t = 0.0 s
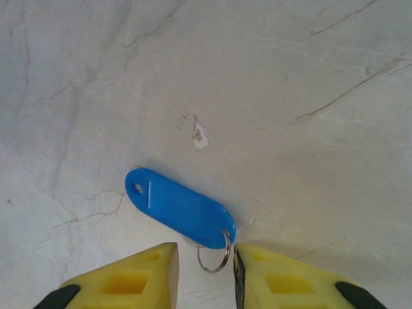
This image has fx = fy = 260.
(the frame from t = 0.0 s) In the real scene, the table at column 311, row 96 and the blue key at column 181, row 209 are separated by 6cm, point to point.
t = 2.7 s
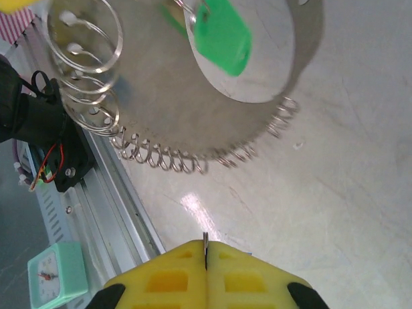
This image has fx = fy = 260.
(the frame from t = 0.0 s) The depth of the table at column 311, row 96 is 7cm.
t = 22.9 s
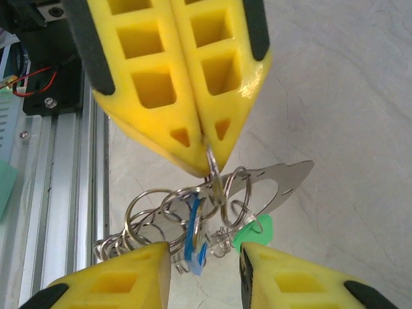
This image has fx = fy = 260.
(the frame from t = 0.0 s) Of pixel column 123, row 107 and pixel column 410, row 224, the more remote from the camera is pixel column 123, row 107.
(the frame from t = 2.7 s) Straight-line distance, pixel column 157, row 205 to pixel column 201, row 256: 21cm.
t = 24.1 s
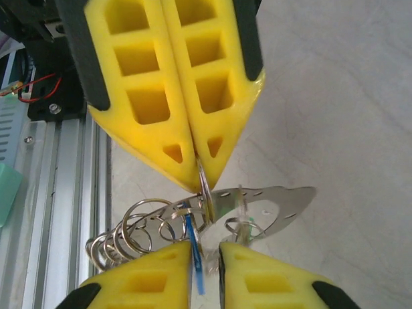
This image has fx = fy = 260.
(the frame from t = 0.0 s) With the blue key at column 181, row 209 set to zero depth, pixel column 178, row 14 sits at -2cm.
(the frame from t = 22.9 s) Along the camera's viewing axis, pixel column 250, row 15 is 7cm out.
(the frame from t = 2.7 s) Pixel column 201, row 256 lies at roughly 8cm from the camera.
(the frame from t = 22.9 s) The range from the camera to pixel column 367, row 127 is 33cm.
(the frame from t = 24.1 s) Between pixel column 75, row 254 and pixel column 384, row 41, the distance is 53cm.
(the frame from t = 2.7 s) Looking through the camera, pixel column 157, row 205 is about 28cm away.
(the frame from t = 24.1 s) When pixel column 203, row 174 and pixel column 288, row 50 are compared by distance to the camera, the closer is pixel column 203, row 174.
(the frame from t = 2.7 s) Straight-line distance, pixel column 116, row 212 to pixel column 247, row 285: 27cm.
